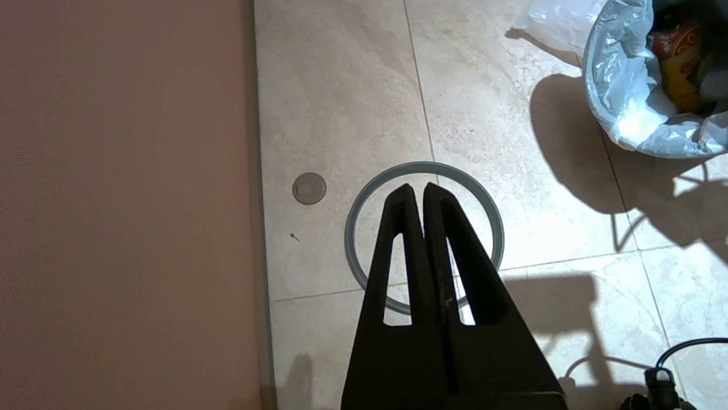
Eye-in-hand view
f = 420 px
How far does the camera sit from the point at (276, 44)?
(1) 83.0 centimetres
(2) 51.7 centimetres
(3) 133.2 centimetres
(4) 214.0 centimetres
(1) 83.0 centimetres
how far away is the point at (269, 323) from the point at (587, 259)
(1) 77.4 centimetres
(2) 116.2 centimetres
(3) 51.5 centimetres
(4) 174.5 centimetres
(3) 51.5 centimetres
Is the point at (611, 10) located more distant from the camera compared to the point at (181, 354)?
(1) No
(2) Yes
(2) Yes
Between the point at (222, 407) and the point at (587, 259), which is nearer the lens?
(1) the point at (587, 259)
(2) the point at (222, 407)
(2) the point at (222, 407)
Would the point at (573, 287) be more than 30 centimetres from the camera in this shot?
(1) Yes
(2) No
(1) Yes
